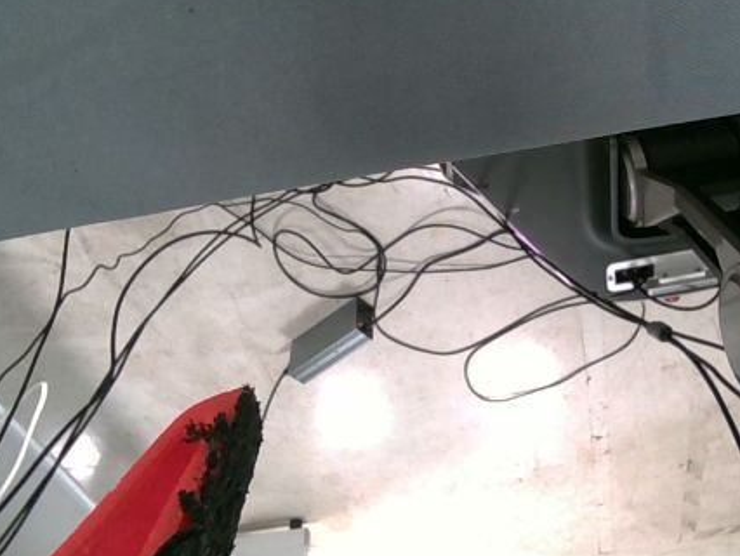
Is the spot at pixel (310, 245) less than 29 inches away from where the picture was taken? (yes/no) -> no
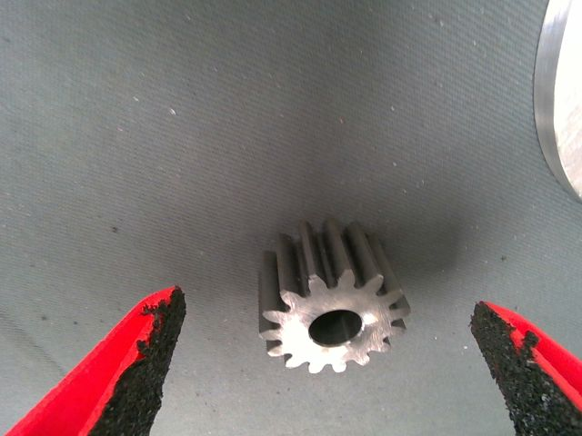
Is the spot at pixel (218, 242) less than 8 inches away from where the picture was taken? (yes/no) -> yes
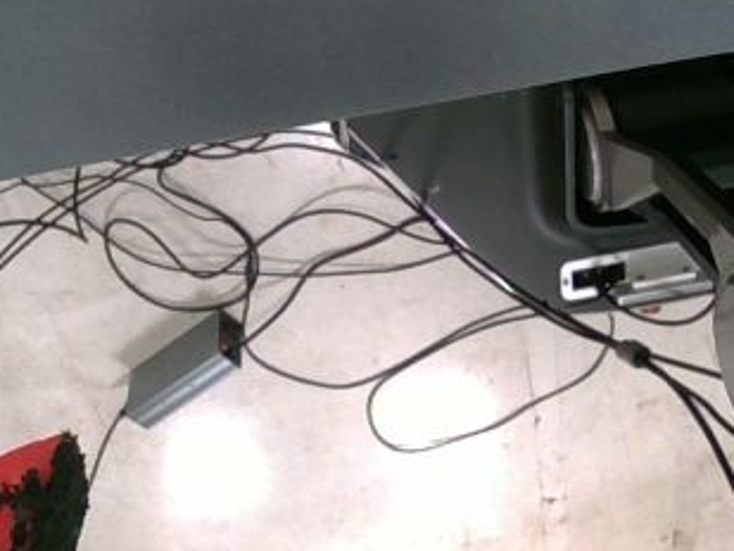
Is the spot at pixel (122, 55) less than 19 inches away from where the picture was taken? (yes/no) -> yes
